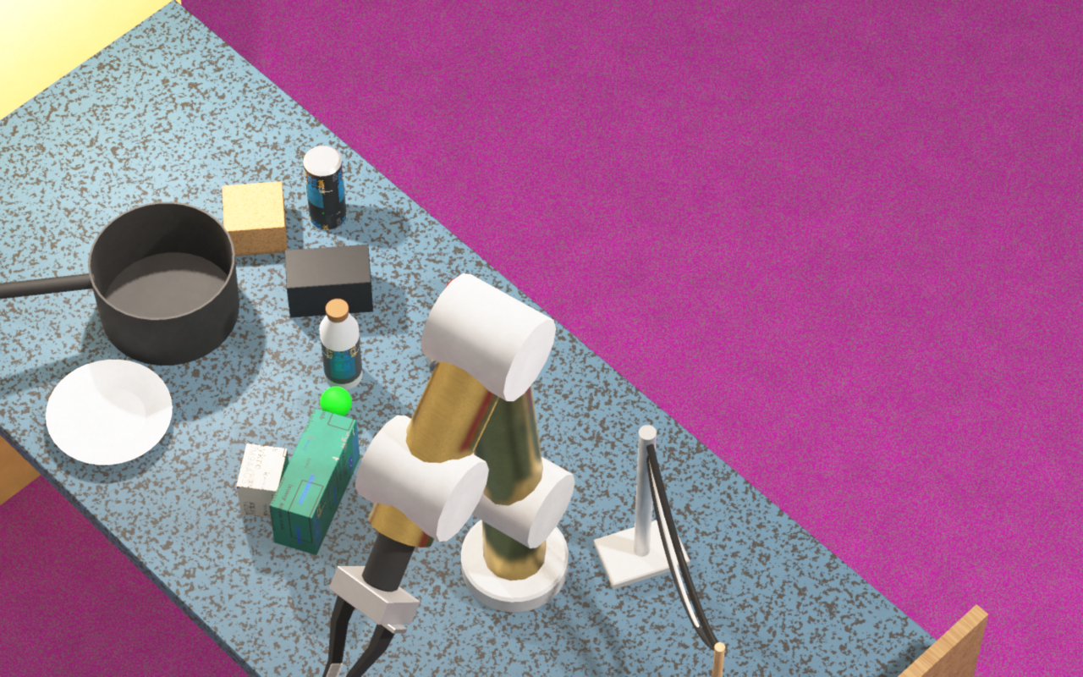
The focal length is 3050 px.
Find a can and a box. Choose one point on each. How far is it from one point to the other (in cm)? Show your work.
Can: at (325, 187), depth ≈ 425.5 cm
Box: at (315, 481), depth ≈ 399.1 cm
Gap in the image plane ≈ 39.8 cm
Depth gap = 425.5 − 399.1 = 26.4 cm
Distance = √(gap in the image plane² + depth gap²) = √(39.8² + 26.4²) = 47.8 cm
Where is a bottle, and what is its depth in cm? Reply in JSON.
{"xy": [340, 346], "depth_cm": 409.9}
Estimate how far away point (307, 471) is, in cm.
400.0
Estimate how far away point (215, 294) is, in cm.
427.3
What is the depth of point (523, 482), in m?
3.77
